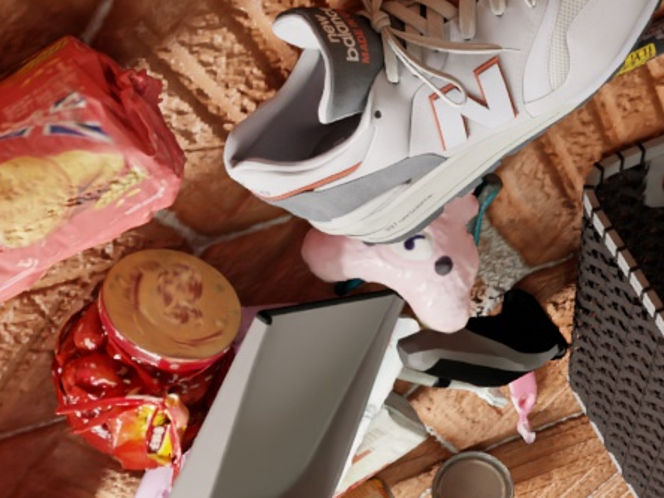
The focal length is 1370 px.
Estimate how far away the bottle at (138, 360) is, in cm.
70.4
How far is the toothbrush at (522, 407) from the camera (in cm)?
105.4
